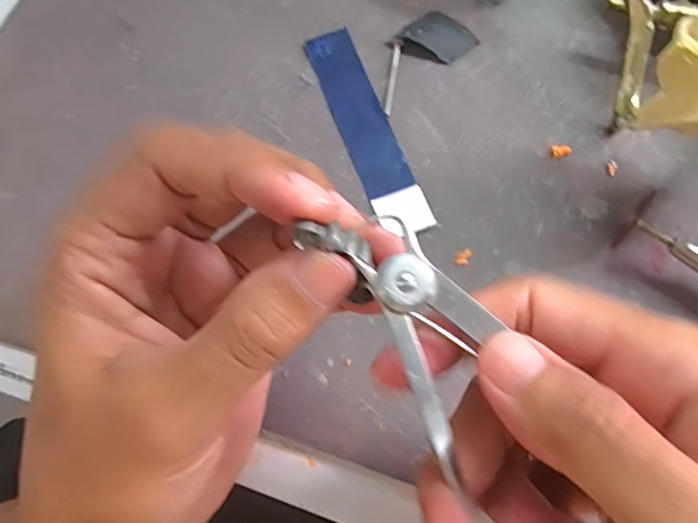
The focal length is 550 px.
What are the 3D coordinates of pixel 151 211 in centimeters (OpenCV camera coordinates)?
(-4.9, -1.2, 13.9)

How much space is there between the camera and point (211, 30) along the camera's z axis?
25.1 cm

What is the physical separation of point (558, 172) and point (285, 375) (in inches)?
5.45

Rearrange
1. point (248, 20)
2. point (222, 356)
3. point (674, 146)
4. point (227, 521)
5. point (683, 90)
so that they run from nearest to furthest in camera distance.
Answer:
point (222, 356)
point (683, 90)
point (674, 146)
point (248, 20)
point (227, 521)

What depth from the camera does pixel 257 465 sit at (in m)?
0.194

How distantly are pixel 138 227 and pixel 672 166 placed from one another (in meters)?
0.209

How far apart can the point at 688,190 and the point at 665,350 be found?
0.138m

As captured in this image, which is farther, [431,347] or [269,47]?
[269,47]

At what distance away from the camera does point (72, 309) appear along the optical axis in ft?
0.465

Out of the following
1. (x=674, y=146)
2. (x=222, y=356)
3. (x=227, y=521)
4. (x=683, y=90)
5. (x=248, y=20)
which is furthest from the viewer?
(x=227, y=521)

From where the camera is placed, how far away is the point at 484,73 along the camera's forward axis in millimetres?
243

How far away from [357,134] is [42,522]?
0.567 feet

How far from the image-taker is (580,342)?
12.7 cm

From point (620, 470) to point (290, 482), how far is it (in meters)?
0.123

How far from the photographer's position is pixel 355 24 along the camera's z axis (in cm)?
25.5

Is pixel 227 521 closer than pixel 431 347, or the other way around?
pixel 431 347

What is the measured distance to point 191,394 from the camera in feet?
0.415

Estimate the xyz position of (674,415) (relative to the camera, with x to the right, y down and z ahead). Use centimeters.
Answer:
(6.7, 3.2, 11.2)

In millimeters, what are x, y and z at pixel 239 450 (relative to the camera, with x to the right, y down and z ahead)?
(-36, 63, 183)

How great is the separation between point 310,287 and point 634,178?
0.541ft

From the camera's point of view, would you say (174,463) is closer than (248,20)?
Yes

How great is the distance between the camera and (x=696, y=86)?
0.550 feet

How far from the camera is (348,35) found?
25.0cm
